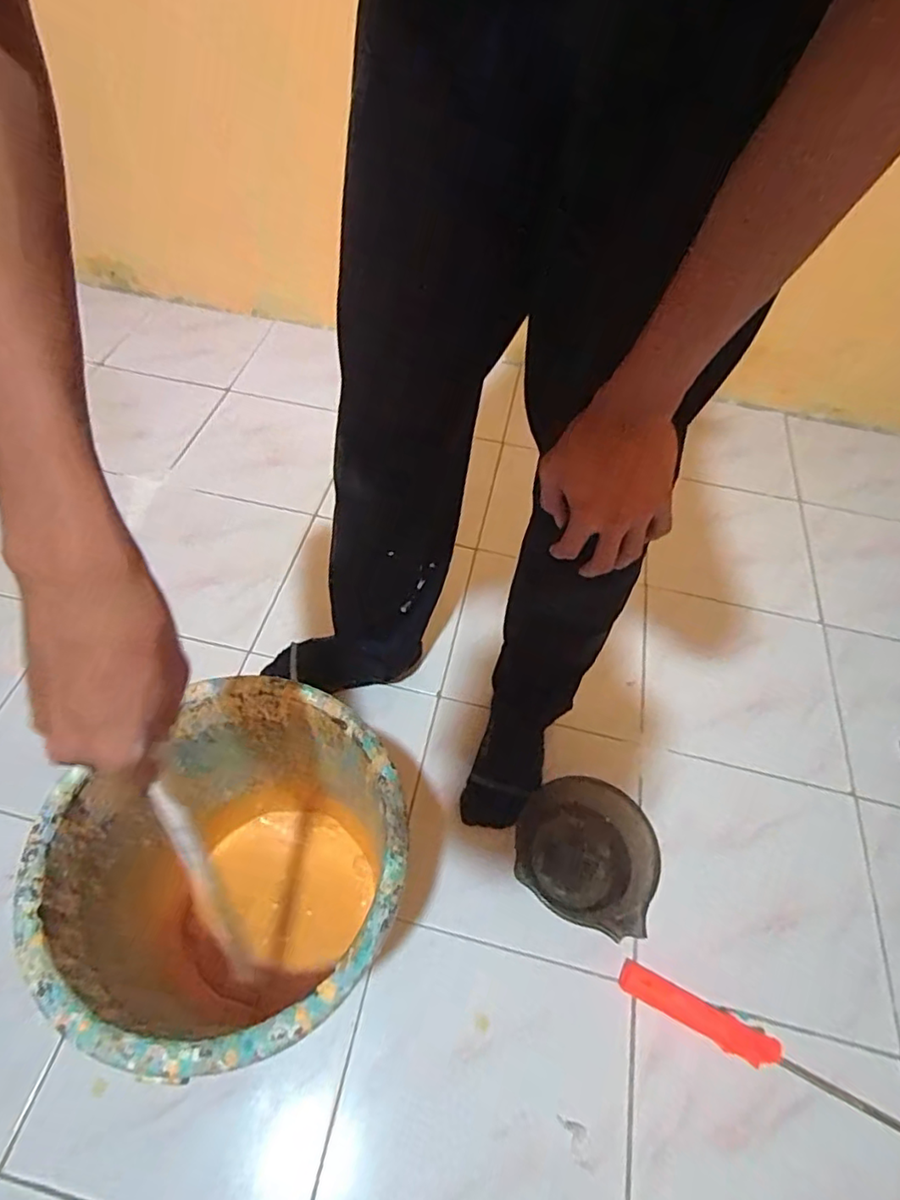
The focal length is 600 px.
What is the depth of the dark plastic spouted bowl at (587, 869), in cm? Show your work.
Opposite edges: (587, 776), (588, 928)
Physical size ~ 19.0 cm
Size in the image = sqrt((588 - 587)**2 + (928 - 776)**2) = 152 px
Depth = focal length * physical size / size in the image = 600 * 19.0 / 152 = 75.0 cm
